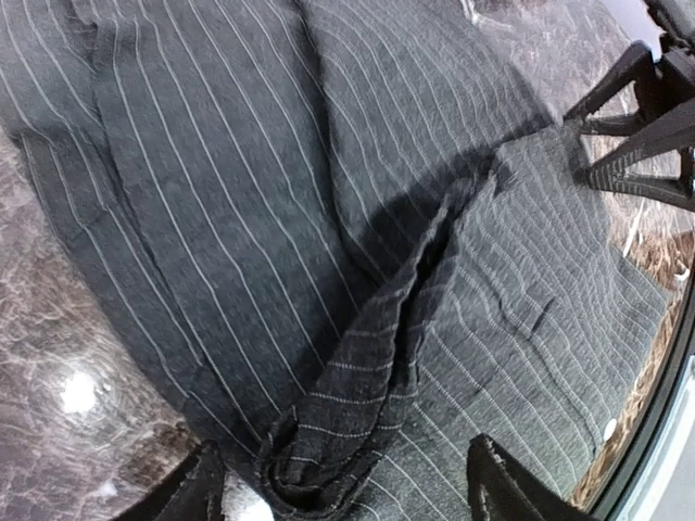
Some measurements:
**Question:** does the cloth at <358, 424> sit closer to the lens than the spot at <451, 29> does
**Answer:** Yes.

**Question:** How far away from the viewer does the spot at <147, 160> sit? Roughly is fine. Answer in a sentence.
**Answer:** From where the picture was taken, the spot at <147, 160> is about 130 mm away.

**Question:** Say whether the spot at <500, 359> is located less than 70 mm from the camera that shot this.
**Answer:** No.

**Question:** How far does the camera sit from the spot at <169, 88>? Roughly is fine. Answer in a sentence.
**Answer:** The distance from the camera to the spot at <169, 88> is 142 mm.

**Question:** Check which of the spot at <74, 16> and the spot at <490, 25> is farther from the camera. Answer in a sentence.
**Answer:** Of the spot at <74, 16> and the spot at <490, 25>, the one sitting further away is the spot at <490, 25>.

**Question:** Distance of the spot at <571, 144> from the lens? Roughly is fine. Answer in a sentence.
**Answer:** From the look of it, the spot at <571, 144> is 185 mm from the camera.

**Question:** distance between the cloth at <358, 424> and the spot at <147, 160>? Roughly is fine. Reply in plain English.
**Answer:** Straight-line distance, the cloth at <358, 424> to the spot at <147, 160>: 125 mm.

